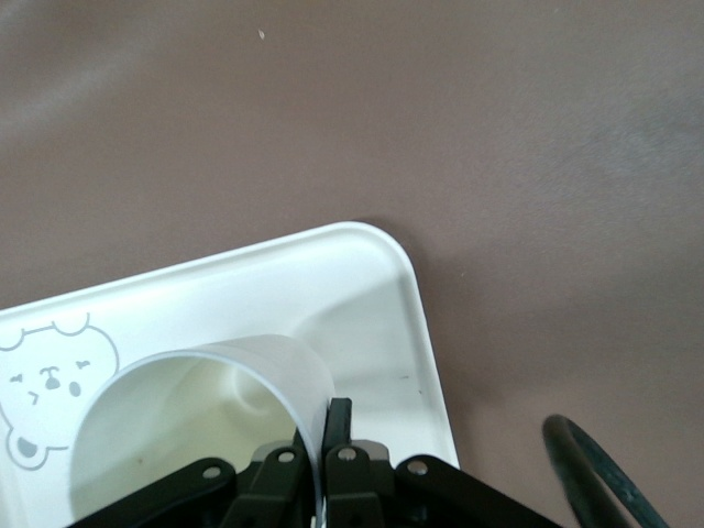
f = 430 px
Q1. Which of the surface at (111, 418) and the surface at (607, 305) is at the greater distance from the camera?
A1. surface at (607, 305)

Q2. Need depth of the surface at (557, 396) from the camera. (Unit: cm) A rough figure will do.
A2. 21

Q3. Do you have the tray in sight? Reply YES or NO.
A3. YES.

